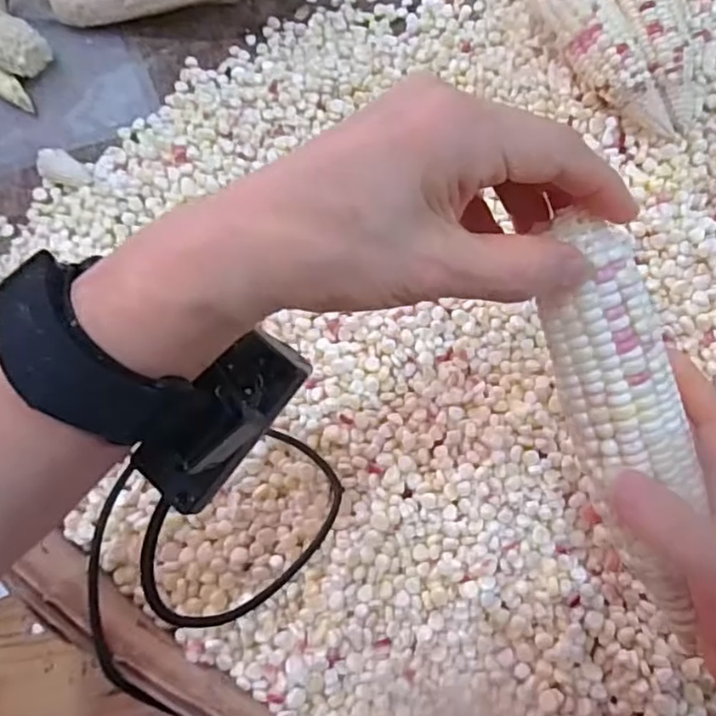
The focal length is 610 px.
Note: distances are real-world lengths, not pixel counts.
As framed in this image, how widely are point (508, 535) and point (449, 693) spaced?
9.2 centimetres

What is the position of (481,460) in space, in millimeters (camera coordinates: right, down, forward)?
(77, 63, 361)

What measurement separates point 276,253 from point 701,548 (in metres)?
0.17

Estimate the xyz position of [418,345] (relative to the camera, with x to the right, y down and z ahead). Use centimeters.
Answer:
(4.3, -0.8, 40.5)

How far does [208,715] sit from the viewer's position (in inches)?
13.17

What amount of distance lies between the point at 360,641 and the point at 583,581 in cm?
13.4

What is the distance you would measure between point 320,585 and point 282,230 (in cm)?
26.2

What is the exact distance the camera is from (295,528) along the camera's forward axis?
386 millimetres

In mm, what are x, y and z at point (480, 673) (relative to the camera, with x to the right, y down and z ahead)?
(71, 179, 332)

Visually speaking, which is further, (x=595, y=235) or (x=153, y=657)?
(x=153, y=657)

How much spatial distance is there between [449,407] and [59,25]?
45.4 centimetres

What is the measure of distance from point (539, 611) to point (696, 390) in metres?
0.18

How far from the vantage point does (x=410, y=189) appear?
0.544 ft

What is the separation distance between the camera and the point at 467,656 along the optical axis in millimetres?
342

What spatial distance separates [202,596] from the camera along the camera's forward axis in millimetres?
384

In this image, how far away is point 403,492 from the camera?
375 millimetres

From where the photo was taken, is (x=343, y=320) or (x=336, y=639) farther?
(x=343, y=320)

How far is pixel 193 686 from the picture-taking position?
1.144 feet

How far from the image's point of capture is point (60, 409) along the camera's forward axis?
0.19 metres

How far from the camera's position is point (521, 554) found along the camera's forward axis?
0.34 m

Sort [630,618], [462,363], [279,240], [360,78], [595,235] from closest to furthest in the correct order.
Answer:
1. [279,240]
2. [595,235]
3. [630,618]
4. [462,363]
5. [360,78]

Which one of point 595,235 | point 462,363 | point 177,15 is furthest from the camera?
point 177,15

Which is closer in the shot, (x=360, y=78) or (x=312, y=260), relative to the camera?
(x=312, y=260)
